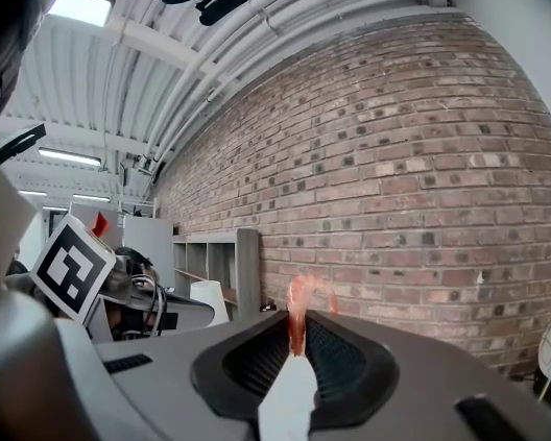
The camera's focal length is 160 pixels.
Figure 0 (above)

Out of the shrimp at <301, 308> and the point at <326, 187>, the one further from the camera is the point at <326, 187>.
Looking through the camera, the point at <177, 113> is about 62.3 in away.
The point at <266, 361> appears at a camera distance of 2.7 in.
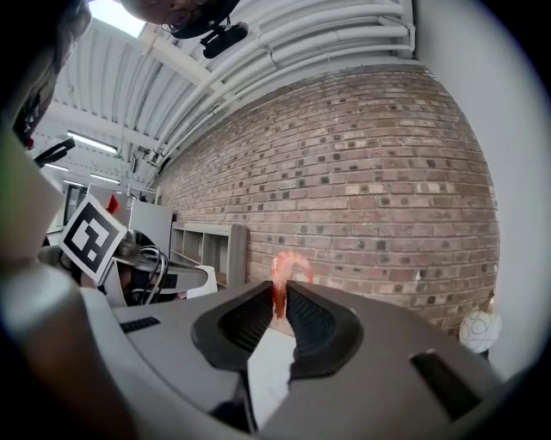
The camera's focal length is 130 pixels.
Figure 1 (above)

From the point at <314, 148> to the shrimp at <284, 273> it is 27.5 in.
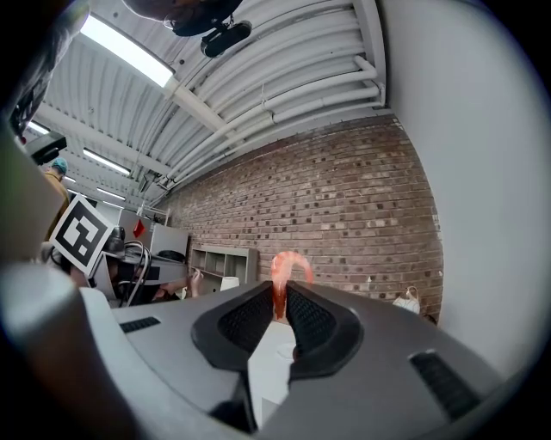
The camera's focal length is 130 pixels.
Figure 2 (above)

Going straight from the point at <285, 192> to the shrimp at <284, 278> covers 42.0 in.
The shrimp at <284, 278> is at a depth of 4.6 in.
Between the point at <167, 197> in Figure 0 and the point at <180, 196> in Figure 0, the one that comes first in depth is the point at <180, 196> in Figure 0.
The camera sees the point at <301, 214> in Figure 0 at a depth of 25.0 in.
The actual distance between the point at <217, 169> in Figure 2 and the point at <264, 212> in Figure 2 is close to 51.2 in.
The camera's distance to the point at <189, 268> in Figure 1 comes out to 5.9 in.
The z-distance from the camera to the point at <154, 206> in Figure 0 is 97.5 in.
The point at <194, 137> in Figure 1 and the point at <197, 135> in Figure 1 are 3.1 in apart.
